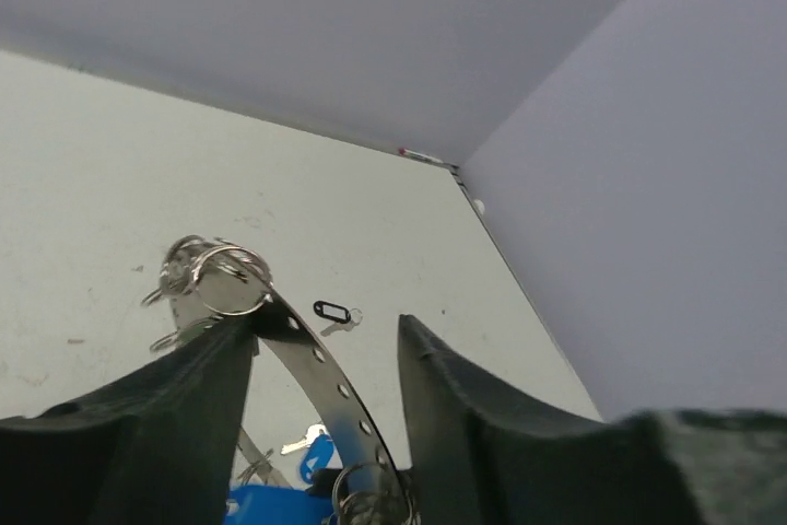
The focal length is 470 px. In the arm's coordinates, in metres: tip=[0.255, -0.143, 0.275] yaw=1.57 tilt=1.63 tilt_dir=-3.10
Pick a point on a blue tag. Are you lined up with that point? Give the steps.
Blue tag: at (318, 456)
Where the gripper would land if it went straight down: (109, 520)
Error right in the image ≈ 0.158 m
Error up in the image ≈ 0.078 m
Image right, in the arm's axes = (cos(yaw), sin(yaw)) = (cos(1.57), sin(1.57)) = (0.001, 1.000)
Image up, in the arm's axes = (-sin(yaw), cos(yaw)) = (-1.000, 0.001)
Move = error right * image right + error up * image up = 0.158 * (0.001, 1.000) + 0.078 * (-1.000, 0.001) = (-0.078, 0.158) m
Goal = tip + move = (0.255, -0.143) + (-0.078, 0.158) = (0.177, 0.015) m
Distance to move = sqrt((-0.078)^2 + 0.158^2) = 0.176 m
Lined up (within 0.02 m)? 0.176 >= 0.02, so no
